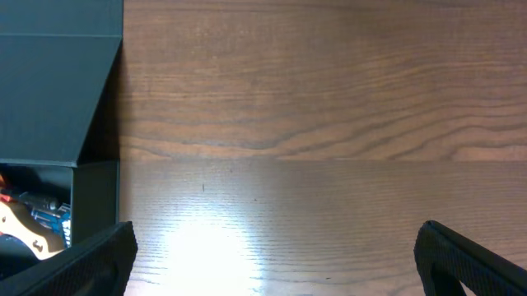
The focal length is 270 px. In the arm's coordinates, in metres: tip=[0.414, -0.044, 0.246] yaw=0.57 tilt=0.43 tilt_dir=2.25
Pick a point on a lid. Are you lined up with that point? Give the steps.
Lid: at (61, 35)
Going straight down, the gripper lands at: (271, 172)
Offset right in the image ≈ -0.288 m
Offset up in the image ≈ 0.185 m
Image right, in the arm's axes = (cos(yaw), sin(yaw)) = (cos(0.57), sin(0.57)) = (0.842, 0.540)
Image up, in the arm's axes = (-sin(yaw), cos(yaw)) = (-0.540, 0.842)
Move = offset right × image right + offset up × image up = -0.288 × (0.842, 0.540) + 0.185 × (-0.540, 0.842) = (-0.342, 0.000) m
New position = tip + move = (0.414, -0.044) + (-0.342, 0.000) = (0.072, -0.044) m
Length of the move = √((-0.342)² + 0.000²) = 0.342 m
Lined up (within 0.02 m)? 0.342 ≥ 0.02, so no
